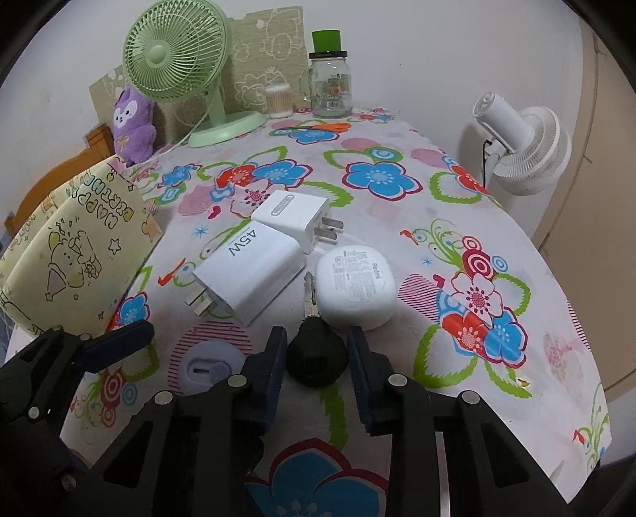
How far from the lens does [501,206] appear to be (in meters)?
0.197

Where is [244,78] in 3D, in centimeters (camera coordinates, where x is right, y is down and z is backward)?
(-16.9, -45.4, -42.3)

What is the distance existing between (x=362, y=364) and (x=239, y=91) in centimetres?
62.1

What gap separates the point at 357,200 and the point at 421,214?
5.8cm

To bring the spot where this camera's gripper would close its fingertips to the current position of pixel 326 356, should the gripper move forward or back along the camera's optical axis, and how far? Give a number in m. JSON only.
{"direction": "back", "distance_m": 0.020}

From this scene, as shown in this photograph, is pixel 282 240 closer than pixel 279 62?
Yes

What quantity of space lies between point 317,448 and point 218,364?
6.5 centimetres

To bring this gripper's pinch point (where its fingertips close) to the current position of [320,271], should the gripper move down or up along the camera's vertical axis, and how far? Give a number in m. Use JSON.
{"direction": "up", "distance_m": 0.037}

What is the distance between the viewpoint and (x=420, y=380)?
0.354ft

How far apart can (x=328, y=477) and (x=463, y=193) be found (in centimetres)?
26.5

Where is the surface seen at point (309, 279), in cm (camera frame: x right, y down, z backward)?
(-0.5, 0.5, -15.5)

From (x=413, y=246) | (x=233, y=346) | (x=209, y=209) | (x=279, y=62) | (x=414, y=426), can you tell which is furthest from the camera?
(x=279, y=62)

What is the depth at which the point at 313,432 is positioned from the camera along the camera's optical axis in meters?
0.098

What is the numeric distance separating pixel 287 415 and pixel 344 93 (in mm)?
487

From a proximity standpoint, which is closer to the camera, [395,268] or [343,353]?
[343,353]

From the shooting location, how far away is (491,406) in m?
0.090

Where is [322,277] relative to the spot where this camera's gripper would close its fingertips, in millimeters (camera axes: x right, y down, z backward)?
(2, -34, -4)

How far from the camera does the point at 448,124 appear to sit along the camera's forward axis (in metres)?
0.535

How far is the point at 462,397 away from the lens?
63 millimetres

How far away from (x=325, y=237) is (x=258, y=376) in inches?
4.74

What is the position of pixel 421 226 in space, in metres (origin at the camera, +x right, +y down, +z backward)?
(0.085, -0.037, -0.182)

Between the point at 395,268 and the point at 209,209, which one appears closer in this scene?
the point at 395,268

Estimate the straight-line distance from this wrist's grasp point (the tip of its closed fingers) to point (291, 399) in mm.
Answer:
35

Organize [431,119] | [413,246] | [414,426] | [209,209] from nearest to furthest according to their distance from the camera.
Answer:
[414,426], [413,246], [209,209], [431,119]

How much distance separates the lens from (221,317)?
0.474 ft

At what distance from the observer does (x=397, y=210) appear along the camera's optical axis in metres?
0.197

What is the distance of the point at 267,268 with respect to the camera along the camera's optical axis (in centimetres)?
13.5
